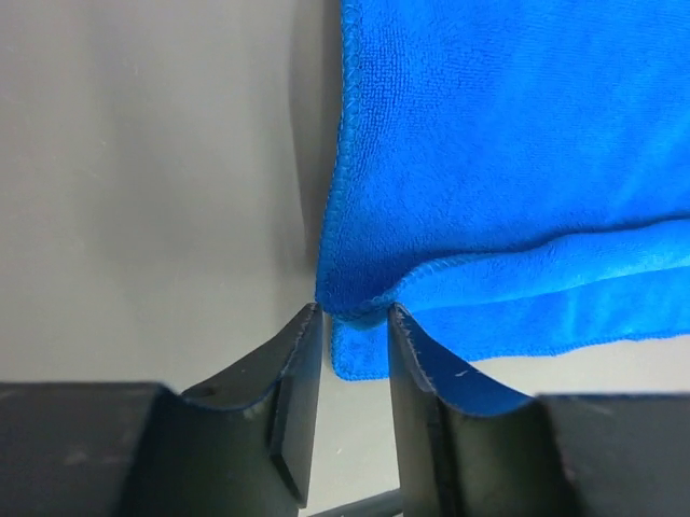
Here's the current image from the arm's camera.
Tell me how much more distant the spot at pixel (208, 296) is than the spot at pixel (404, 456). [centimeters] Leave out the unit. 6.1
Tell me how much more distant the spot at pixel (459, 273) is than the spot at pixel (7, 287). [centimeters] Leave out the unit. 3.8
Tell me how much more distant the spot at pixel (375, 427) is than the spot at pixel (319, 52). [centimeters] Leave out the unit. 5.4
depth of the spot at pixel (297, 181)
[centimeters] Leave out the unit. 15.0
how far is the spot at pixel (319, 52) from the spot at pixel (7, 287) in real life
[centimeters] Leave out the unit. 12.6
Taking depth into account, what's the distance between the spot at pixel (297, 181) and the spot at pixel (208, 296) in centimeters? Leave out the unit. 5.2
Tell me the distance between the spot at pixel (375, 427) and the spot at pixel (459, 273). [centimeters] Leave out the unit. 8.3
